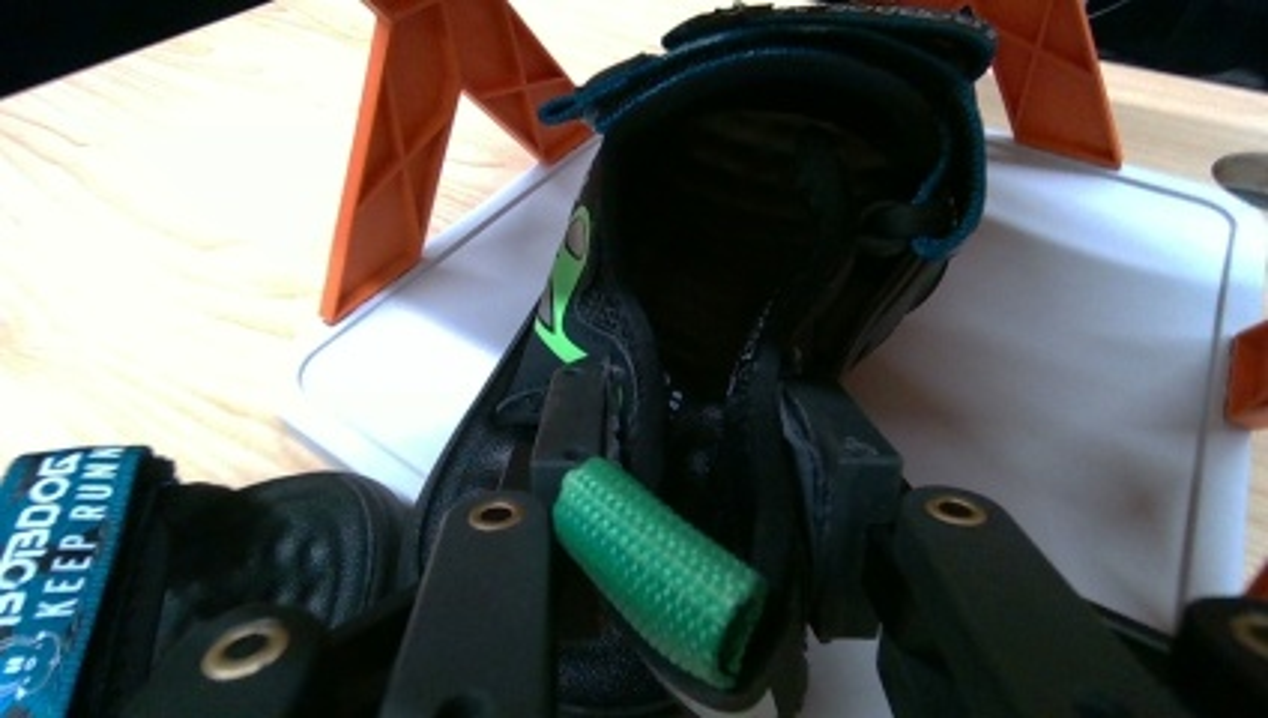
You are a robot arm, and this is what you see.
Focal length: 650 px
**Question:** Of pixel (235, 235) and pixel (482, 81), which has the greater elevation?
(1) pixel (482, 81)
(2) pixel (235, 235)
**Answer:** 1

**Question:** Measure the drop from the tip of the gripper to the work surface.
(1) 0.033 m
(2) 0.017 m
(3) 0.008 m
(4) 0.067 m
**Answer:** 4

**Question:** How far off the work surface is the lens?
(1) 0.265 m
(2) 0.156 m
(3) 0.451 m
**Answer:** 2

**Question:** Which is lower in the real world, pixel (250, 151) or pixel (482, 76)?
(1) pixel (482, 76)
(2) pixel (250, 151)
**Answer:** 2

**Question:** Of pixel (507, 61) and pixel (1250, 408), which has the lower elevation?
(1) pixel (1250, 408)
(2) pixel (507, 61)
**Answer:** 1

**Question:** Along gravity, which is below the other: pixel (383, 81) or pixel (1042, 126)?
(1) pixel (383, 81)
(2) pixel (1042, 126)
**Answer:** 2

